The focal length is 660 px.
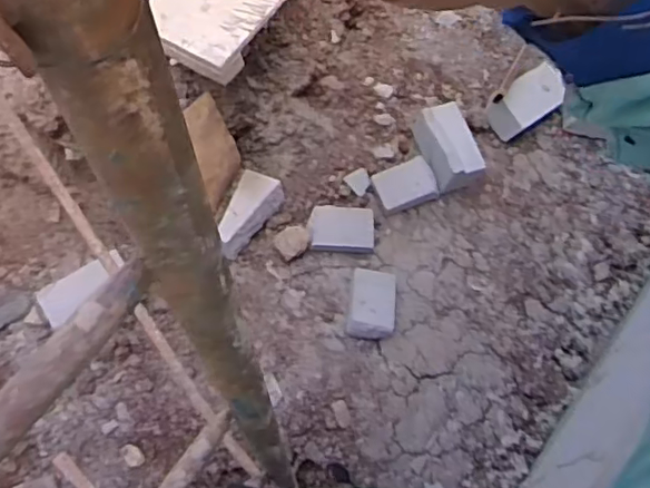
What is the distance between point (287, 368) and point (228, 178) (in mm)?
486

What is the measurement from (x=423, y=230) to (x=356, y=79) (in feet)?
1.511

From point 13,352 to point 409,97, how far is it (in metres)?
1.212

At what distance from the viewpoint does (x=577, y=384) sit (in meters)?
1.549

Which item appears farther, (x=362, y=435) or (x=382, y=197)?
(x=382, y=197)

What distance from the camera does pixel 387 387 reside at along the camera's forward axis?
1.531 meters

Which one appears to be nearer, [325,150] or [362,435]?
[362,435]

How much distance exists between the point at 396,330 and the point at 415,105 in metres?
0.658

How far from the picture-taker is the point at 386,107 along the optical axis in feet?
5.967

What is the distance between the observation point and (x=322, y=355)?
1535 mm

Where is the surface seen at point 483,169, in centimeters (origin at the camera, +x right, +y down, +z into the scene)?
(41.0, -19.1, 170.9)

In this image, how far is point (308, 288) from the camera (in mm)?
1607

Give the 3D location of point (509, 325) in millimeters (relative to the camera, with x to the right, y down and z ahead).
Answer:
(455, 202, 1630)

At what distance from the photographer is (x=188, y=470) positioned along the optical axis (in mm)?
603

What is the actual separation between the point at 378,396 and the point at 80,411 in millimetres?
685

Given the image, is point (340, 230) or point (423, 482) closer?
point (423, 482)

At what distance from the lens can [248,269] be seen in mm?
1597

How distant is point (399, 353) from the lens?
1559 mm

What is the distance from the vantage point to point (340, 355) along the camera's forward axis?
1540 mm

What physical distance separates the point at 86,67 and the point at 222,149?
53.73 inches

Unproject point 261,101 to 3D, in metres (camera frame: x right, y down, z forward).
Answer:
(-0.155, -0.344, 1.602)
